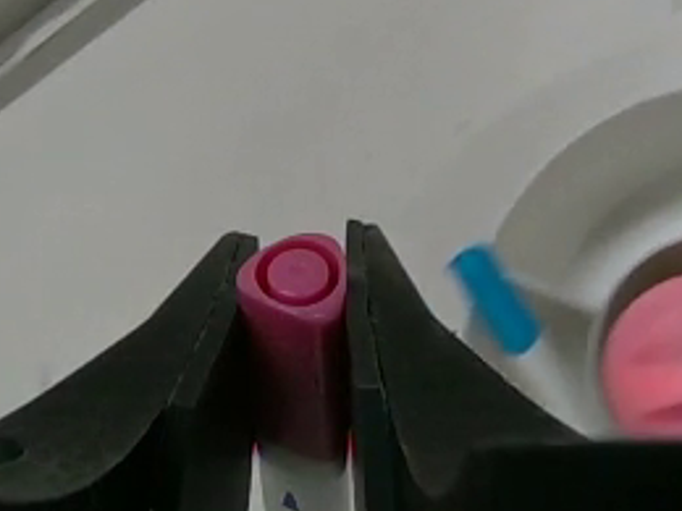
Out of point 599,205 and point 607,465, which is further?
point 599,205

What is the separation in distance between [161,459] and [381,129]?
354mm

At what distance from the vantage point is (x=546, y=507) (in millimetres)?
33

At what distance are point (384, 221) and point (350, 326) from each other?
309 mm

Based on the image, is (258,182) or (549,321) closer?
(549,321)

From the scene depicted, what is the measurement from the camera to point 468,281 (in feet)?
0.917

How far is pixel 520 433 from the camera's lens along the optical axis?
8.0 centimetres

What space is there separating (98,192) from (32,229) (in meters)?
0.044

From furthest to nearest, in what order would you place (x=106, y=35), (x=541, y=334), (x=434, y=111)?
1. (x=106, y=35)
2. (x=434, y=111)
3. (x=541, y=334)

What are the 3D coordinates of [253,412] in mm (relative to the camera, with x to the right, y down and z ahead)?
(-10, 18, 124)

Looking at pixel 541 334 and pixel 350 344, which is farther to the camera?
pixel 541 334

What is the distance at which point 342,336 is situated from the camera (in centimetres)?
11.9

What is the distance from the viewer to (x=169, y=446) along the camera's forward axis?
0.078 meters

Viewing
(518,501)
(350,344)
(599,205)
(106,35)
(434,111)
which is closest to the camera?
(518,501)

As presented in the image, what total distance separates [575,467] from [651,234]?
1.078 feet

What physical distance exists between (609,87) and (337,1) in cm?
12.9

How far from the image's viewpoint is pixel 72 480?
2.65 inches

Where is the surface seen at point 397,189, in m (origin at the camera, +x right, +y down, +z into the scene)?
(0.022, -0.027, 0.414)

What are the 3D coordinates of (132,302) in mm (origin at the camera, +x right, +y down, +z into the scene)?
(-93, 20, 472)

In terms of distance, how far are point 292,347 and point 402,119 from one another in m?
0.306

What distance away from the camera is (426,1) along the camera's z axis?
420 millimetres

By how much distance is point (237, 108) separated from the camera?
0.459 m

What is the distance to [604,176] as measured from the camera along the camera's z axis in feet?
1.018
